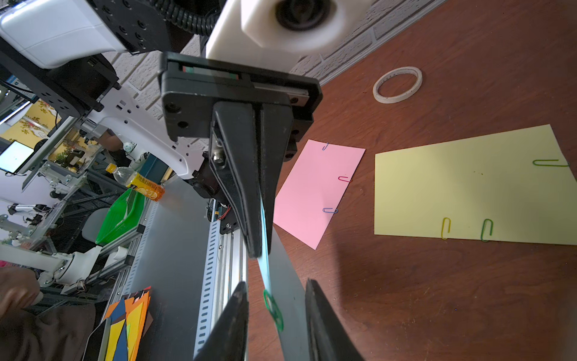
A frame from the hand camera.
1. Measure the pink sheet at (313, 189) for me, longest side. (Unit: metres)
0.204
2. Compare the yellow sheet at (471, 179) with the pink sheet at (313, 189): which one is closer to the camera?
yellow sheet
